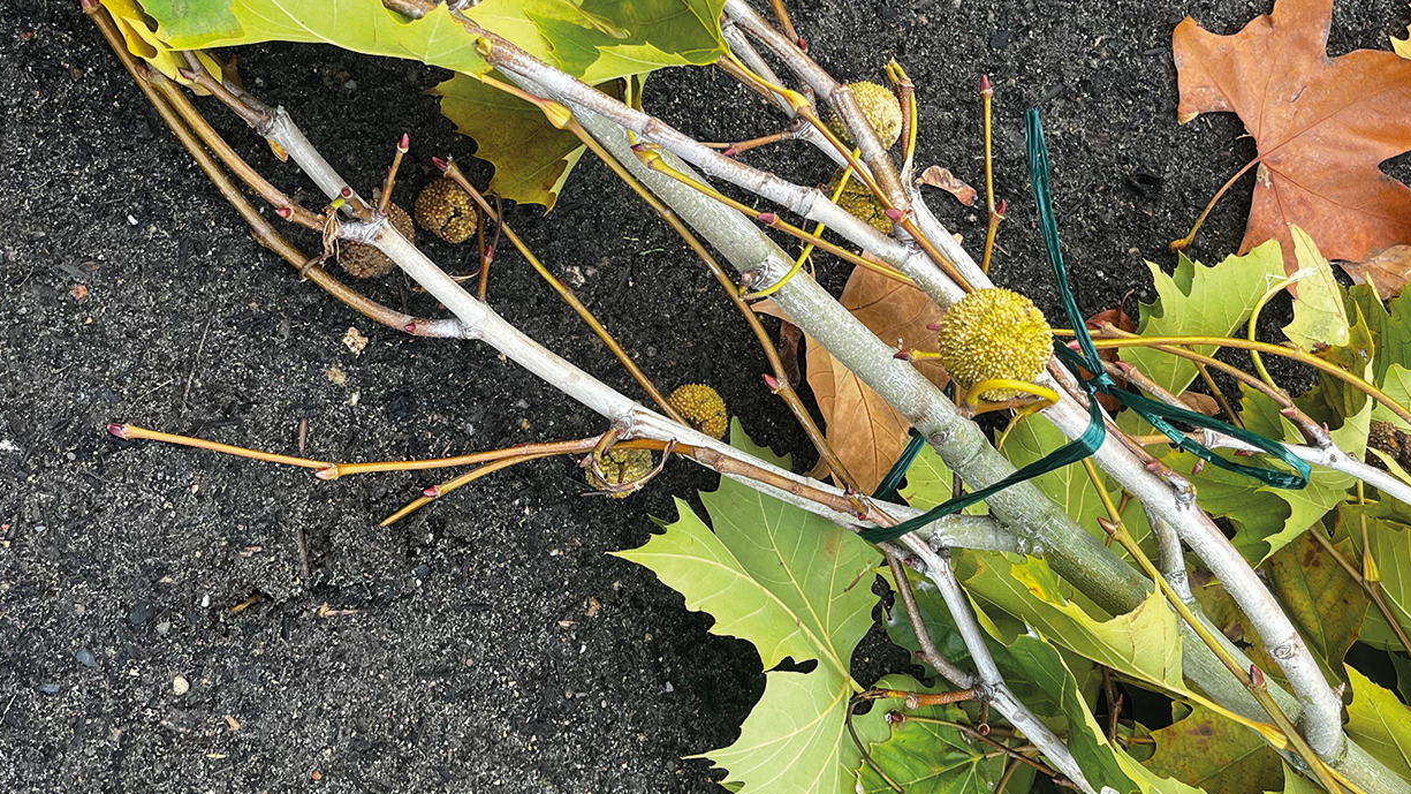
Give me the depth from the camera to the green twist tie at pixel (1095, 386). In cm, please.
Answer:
37.8 centimetres
